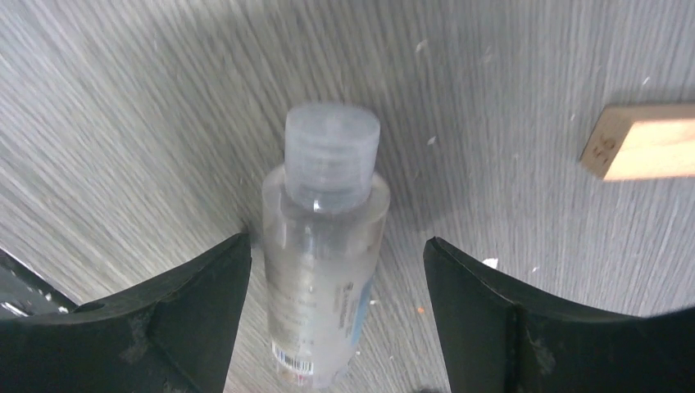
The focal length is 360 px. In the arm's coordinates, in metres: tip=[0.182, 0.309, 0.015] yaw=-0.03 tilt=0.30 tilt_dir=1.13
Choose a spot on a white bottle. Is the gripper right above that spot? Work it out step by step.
White bottle: pixel (326, 196)
Going straight down, the gripper lands at: (336, 243)
Offset right in the image ~ -0.005 m
Offset up in the image ~ 0.043 m
Image right, in the arm's axes = (cos(yaw), sin(yaw)) = (cos(-0.03), sin(-0.03)) = (1.000, -0.030)
Image up, in the arm's axes = (-sin(yaw), cos(yaw)) = (0.030, 1.000)
Move = offset right * image right + offset up * image up = -0.005 * (1.000, -0.030) + 0.043 * (0.030, 1.000) = (-0.004, 0.043) m
Target = tip + move = (0.182, 0.309) + (-0.004, 0.043) = (0.178, 0.352) m
Length of the move = sqrt((-0.004)**2 + 0.043**2) = 0.043 m
Lined up (within 0.02 m)? 0.043 >= 0.02, so no
